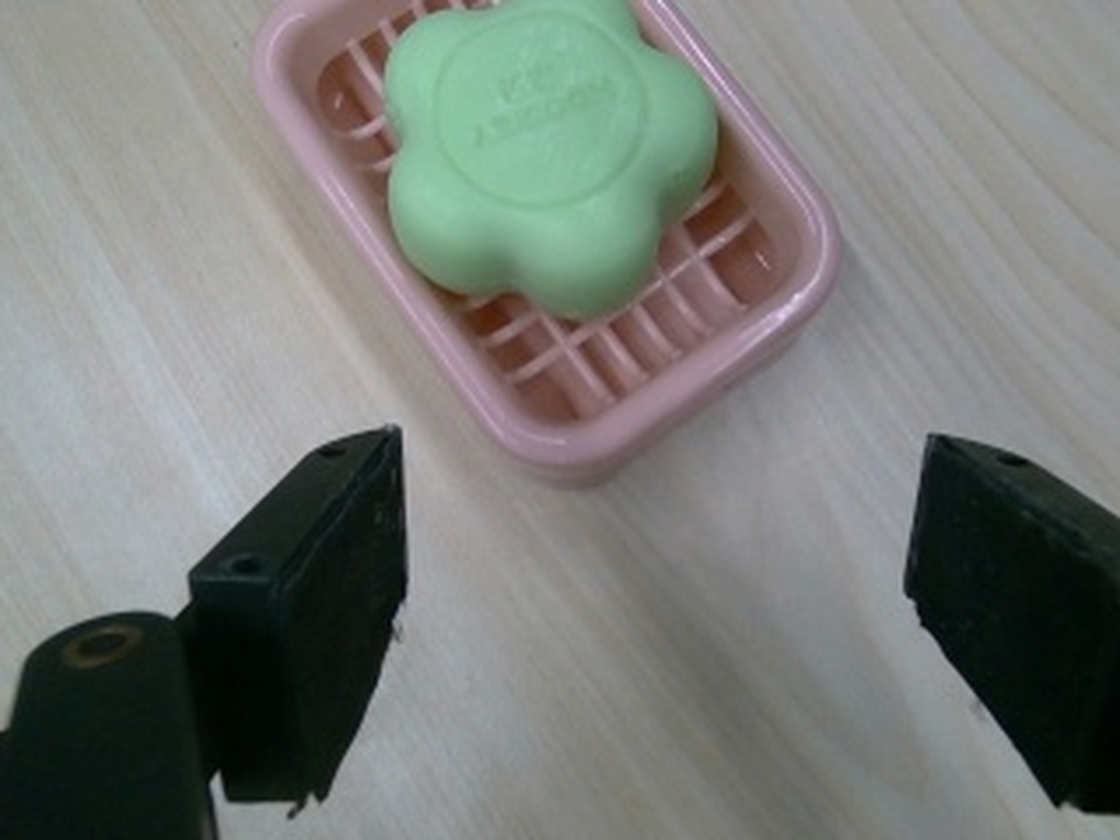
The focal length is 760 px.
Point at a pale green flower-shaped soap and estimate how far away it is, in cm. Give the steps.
Position in the image: (554, 120)
Edge pixels: (397, 159), (712, 159)
Size in the image = 712 - 397 = 315 px
Real size: about 5.9 cm
Distance from the camera = focal length * real size / size in the image = 760 * 5.9 / 315 = 14.2 cm
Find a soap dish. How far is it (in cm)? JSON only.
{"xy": [575, 390], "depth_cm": 16.7}
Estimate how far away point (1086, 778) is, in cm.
6.8
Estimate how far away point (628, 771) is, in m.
0.171
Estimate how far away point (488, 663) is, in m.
0.175
